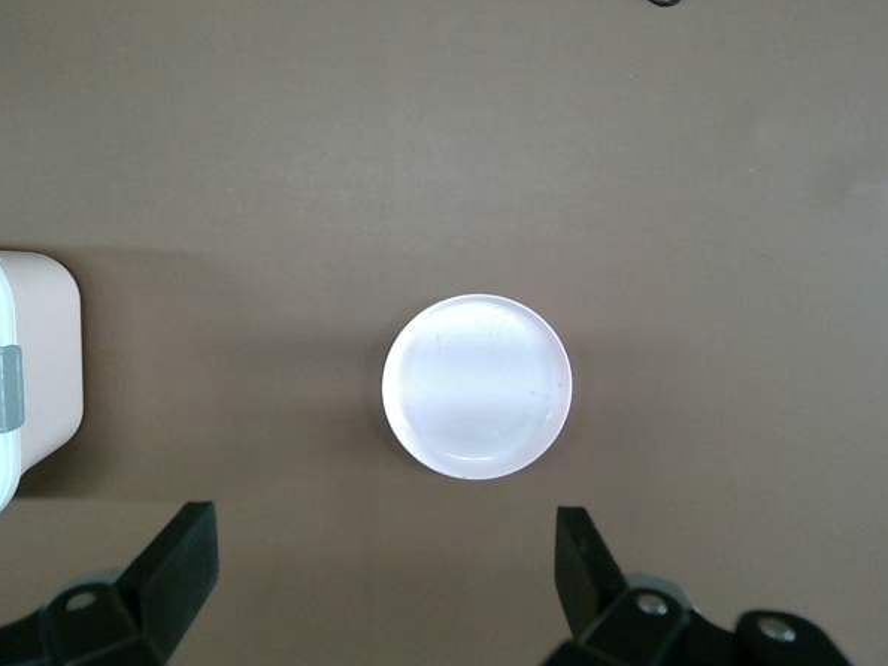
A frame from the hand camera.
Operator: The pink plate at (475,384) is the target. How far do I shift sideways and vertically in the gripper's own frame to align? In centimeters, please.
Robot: Move the gripper 5.9 centimeters right and 6.2 centimeters down.
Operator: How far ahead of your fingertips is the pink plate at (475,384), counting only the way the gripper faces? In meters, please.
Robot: I'd say 0.409 meters.
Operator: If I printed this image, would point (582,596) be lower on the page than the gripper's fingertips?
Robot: Yes.
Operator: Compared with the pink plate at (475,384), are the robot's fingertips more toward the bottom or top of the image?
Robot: The robot's fingertips are closer to the bottom edge than the pink plate at (475,384).
